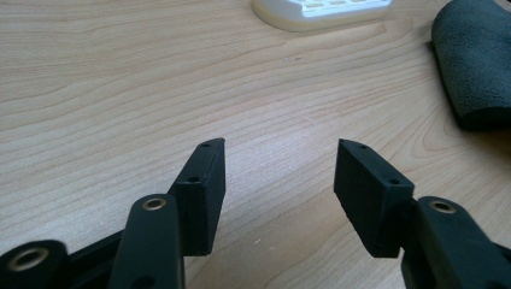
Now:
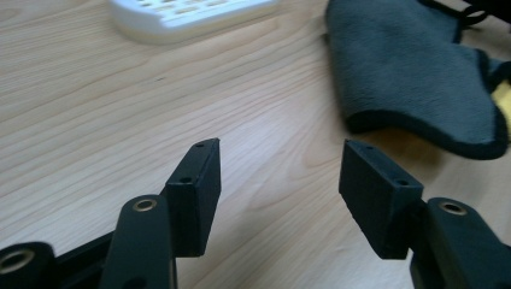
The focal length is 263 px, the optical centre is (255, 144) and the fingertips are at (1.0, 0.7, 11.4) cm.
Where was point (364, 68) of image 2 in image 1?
[485, 72]
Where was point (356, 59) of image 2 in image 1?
[474, 64]
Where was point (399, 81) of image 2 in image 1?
out of view
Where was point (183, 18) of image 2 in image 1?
[314, 11]
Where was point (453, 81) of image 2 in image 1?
out of view
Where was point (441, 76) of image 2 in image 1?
out of view
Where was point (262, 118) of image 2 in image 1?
[384, 104]
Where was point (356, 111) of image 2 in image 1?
[477, 108]
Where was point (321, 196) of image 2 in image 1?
[442, 175]
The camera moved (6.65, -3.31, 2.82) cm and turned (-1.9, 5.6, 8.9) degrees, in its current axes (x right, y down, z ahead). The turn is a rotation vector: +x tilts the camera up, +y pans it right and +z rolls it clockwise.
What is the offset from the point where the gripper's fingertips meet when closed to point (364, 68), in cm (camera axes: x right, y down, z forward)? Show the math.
Same point in image 1: (485, 72)
Lens distortion: small
With the camera's turn undone = (485, 72) rotated by (1.9, -5.6, -8.9) degrees = (432, 37)
Parallax in x = 432 − 364 = 68 px
Pixels from centre = 432 − 255 = 177 px
Depth = (focal length × move right − pixels from centre × move ahead) / parallax = (263 × 6.65 − 177 × 2.82) / 68 = (1748.95 − 499.14) / 68 = 1249.81 / 68 = 18.4 cm
Right of the camera = (x − centre x) × depth / focal length = (364 − 255) × 18.4 / 263 = 7.6 cm
Down from the camera = (y − centre y) × depth / focal length = (68 − 144) × 18.4 / 263 = -5.3 cm
From the fingertips = (right, down, depth) − fingertips = (7.6, -5.3, 18.4) − (1.0, 0.7, 11.4) = (6.6, -6.0, 7.0) cm
Would the fingertips close on that exact spot? no
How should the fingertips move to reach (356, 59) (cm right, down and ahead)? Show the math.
Same point in image 1: (474, 64)
Lens distortion: small
With the camera's turn undone = (474, 64) rotated by (1.9, -5.6, -8.9) degrees = (422, 31)
Parallax in x = 422 − 356 = 66 px
Pixels from centre = 422 − 255 = 167 px
Depth = (focal length × move right − pixels from centre × move ahead) / parallax = (263 × 6.65 − 167 × 2.82) / 66 = (1748.95 − 470.94) / 66 = 1278.01 / 66 = 19.4 cm
Right of the camera = (x − centre x) × depth / focal length = (356 − 255) × 19.4 / 263 = 7.5 cm
Down from the camera = (y − centre y) × depth / focal length = (59 − 144) × 19.4 / 263 = -6.3 cm
From the fingertips = (right, down, depth) − fingertips = (7.5, -6.3, 19.4) − (1.0, 0.7, 11.4) = (6.5, -7.0, 8.0) cm
Would the fingertips close on that exact spot? no
